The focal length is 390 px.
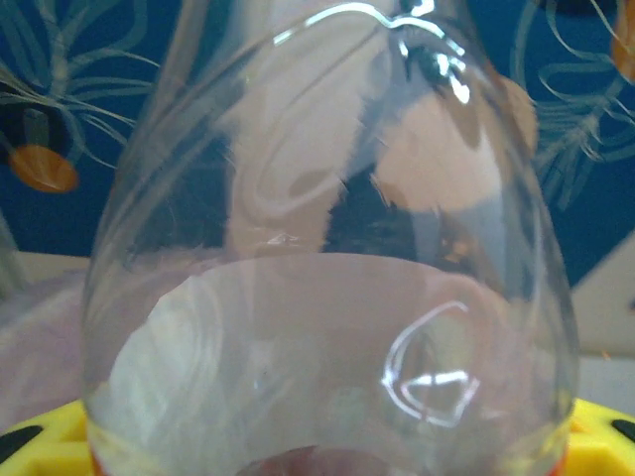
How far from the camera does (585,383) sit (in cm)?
68.0

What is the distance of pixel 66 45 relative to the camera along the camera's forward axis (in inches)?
12.62

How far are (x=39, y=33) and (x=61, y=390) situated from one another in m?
0.29

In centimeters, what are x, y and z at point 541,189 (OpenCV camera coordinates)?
(26.5, -5.6, 45.9)

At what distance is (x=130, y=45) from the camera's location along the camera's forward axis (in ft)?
1.06

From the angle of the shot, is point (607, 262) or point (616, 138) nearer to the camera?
point (616, 138)

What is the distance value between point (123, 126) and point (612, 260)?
0.66m

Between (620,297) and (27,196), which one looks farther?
(620,297)

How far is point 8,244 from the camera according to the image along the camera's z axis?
46.7 centimetres

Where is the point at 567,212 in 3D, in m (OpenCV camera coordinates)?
(0.314, -0.031, 0.488)

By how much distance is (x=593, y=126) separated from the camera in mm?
403

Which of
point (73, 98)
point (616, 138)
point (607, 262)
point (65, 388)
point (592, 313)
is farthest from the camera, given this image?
point (592, 313)

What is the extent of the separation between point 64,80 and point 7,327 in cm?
22.2

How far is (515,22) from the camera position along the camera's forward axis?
0.33 meters

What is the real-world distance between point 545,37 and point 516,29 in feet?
0.10

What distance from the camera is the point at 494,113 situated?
0.38 meters

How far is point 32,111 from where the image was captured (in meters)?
0.36

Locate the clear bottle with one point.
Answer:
(326,198)
